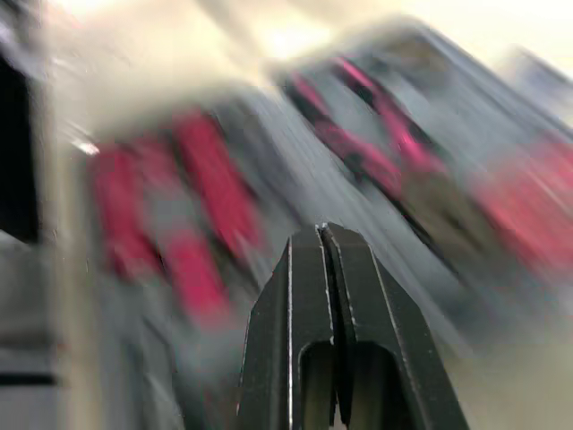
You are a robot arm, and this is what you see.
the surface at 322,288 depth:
65 millimeters
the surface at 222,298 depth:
153 millimeters
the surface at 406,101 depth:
206 millimeters
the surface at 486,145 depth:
184 millimeters
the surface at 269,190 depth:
185 millimeters
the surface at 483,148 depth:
182 millimeters
